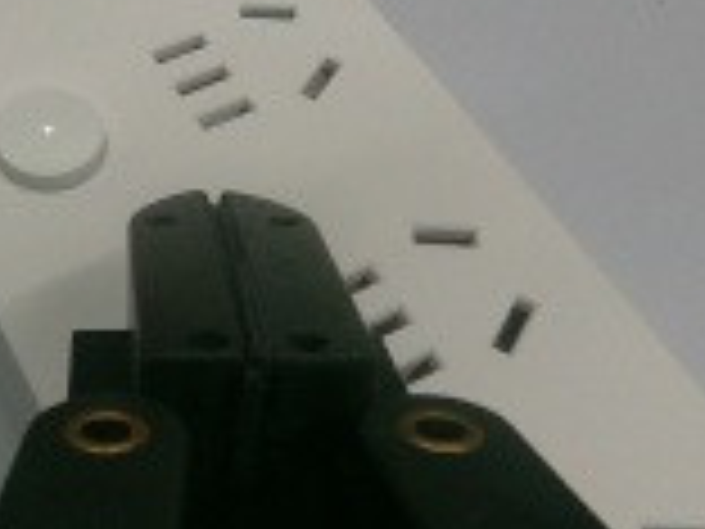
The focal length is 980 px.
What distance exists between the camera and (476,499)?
2.80 inches

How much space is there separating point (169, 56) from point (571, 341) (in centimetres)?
6.5

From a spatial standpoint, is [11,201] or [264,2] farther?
[264,2]

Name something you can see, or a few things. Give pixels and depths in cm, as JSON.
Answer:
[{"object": "white plastic power strip", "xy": [449, 269], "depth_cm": 12.3}]

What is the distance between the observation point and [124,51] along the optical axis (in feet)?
0.44

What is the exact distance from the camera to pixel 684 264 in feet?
0.56

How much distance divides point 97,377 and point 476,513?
0.04 metres

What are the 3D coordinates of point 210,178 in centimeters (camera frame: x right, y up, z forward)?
(-1.8, 1.1, 12.5)

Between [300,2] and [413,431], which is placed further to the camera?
[300,2]

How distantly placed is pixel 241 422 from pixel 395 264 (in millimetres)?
47

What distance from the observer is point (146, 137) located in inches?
5.00

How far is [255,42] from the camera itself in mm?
139

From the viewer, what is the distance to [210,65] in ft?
0.44

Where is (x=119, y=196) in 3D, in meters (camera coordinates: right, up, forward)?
(-0.029, 0.009, 0.122)

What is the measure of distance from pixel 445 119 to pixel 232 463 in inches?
2.73

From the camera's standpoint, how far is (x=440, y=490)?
7.2cm

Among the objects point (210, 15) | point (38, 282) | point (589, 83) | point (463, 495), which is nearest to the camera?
point (463, 495)

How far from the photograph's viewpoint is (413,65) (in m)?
0.14
